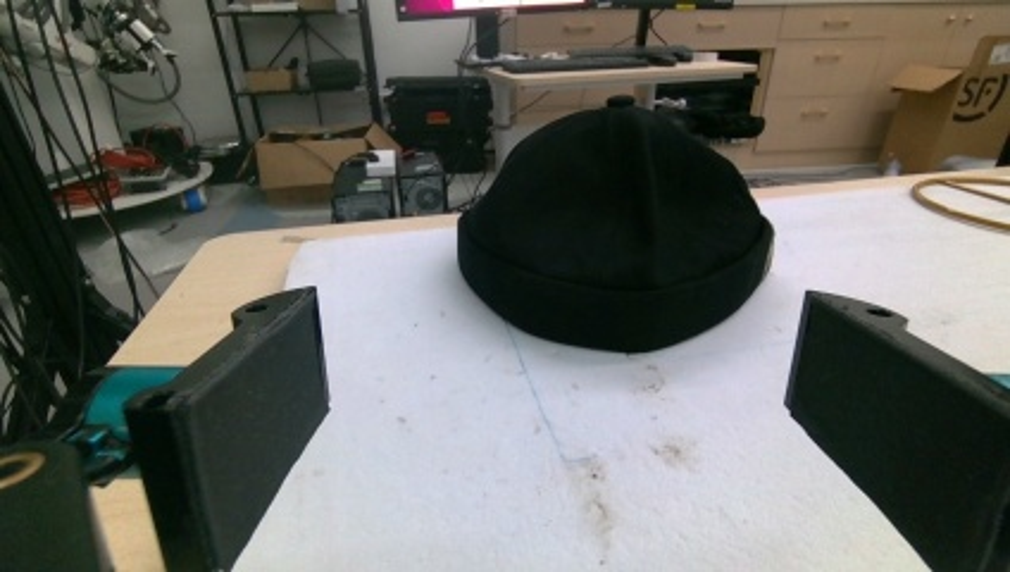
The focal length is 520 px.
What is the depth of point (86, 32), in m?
2.085
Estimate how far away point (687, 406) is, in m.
0.229
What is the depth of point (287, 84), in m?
2.602
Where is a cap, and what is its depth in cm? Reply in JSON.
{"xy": [613, 234], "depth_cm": 26.7}
